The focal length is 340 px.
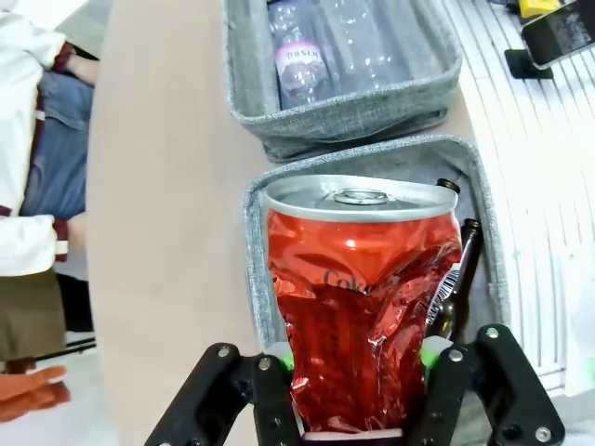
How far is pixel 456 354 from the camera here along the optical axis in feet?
0.33

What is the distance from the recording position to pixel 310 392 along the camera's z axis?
9.7 centimetres

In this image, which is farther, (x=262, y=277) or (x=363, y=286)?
(x=262, y=277)

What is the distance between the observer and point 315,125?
0.30m

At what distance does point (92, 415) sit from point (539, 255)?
5.001ft

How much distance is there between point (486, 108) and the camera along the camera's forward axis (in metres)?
0.45

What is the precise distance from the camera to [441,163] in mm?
324

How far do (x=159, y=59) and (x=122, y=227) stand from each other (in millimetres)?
282

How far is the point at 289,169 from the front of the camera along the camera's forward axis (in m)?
0.30

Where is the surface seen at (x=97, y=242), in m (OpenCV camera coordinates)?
(-0.334, 0.023, 0.493)

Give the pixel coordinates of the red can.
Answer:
[363, 288]

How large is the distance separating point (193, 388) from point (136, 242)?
420 mm

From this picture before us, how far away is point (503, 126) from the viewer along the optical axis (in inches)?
17.16

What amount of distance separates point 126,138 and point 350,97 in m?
0.39

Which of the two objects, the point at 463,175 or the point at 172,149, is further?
the point at 172,149

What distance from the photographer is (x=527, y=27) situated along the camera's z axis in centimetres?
35.8

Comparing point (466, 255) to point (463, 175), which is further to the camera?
point (463, 175)

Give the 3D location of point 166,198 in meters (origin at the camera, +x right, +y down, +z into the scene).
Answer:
(-0.184, -0.042, 0.448)
